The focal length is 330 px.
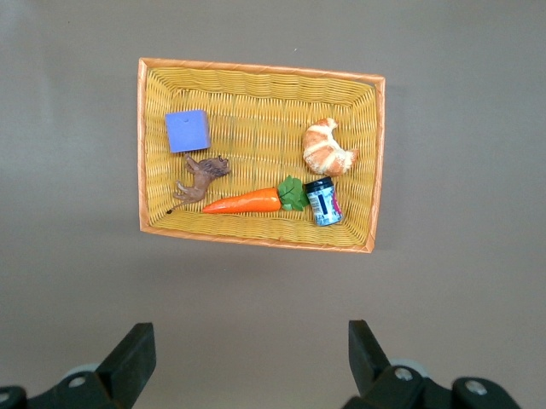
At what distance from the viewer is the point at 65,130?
1.971 feet

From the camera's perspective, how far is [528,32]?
1.819 ft

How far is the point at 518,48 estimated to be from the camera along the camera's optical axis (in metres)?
0.558

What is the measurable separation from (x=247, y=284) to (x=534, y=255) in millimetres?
525

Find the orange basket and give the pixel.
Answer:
[375, 170]

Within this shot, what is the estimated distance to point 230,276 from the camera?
615mm

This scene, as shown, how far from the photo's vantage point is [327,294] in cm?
61.3

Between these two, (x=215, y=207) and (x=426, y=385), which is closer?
(x=426, y=385)

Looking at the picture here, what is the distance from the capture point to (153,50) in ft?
1.906

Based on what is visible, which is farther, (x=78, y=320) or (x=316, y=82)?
(x=78, y=320)

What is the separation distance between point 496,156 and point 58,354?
2.962ft

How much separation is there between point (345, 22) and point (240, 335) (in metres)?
0.596

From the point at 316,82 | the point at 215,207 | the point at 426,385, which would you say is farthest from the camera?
the point at 215,207

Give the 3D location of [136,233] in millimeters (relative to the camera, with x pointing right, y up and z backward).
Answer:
(-258, -51, -614)

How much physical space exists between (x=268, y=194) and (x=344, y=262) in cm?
18.8

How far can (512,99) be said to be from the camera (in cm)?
56.7

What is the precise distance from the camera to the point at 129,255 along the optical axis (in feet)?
2.029

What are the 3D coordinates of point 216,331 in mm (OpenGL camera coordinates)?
(-112, -238, -625)
